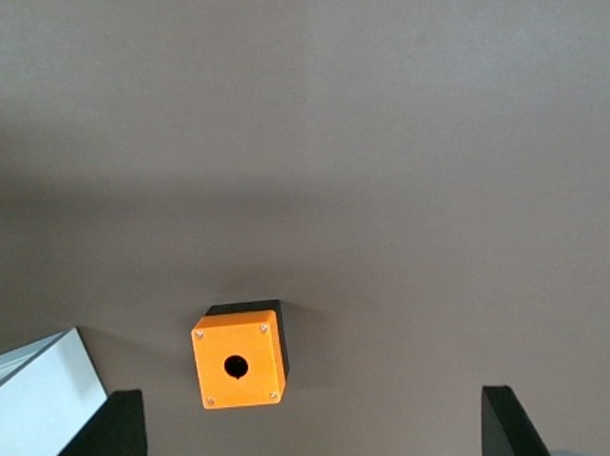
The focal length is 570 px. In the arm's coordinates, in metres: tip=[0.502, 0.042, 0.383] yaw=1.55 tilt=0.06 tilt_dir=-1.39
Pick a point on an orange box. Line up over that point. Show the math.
Orange box: at (238, 341)
Going straight down, the gripper lands at: (360, 200)
Error right in the picture ≈ -0.108 m
Error up in the picture ≈ -0.118 m
Picture right, in the arm's axes = (cos(yaw), sin(yaw)) = (cos(1.55), sin(1.55)) = (0.021, 1.000)
Picture up, in the arm's axes = (-sin(yaw), cos(yaw)) = (-1.000, 0.021)
Move = error right · picture right + error up · picture up = -0.108 · (0.021, 1.000) + (-0.118) · (-1.000, 0.021) = (0.116, -0.110) m
New position = tip + move = (0.502, 0.042) + (0.116, -0.110) = (0.618, -0.068) m
Length of the move = √(0.116² + (-0.110)²) = 0.160 m
Already lined up (within 0.02 m)? 0.160 ≥ 0.02, so no
